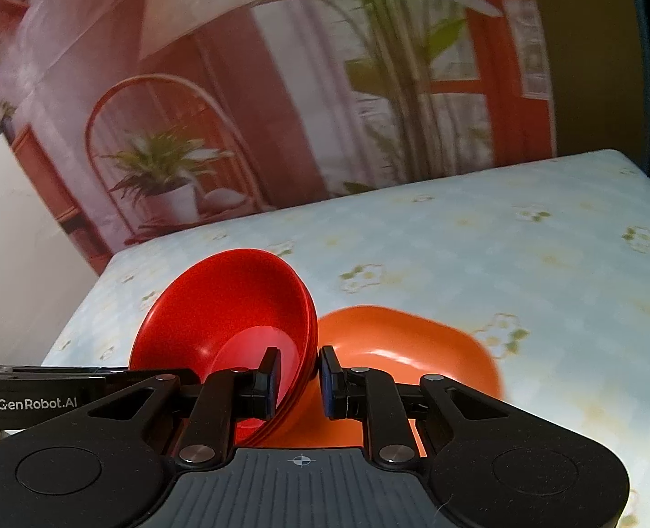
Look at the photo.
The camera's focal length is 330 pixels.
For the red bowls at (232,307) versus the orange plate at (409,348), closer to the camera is the red bowls.
